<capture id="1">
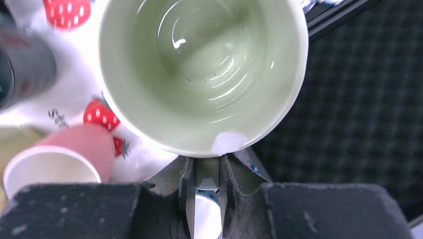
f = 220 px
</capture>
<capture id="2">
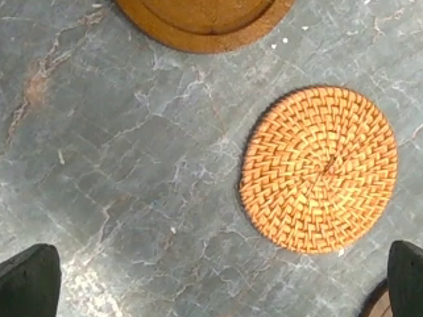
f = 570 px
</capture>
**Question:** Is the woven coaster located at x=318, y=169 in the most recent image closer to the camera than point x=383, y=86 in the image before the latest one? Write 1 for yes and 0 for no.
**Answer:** 0

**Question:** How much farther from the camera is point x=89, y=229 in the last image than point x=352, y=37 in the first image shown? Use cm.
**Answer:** 6.8

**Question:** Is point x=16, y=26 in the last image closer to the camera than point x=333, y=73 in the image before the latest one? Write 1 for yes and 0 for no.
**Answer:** 0

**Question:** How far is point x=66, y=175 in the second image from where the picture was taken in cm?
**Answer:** 29.8

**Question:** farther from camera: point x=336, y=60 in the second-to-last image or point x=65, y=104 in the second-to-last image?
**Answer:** point x=65, y=104 in the second-to-last image

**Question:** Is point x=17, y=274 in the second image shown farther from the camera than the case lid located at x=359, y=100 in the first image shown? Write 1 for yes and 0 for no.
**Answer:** 0

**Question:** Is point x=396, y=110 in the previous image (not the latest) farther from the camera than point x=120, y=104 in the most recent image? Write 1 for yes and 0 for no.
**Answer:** 0

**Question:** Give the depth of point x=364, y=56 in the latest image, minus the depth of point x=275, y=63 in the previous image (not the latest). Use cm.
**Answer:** 21.7

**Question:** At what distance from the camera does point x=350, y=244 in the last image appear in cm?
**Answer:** 34.2

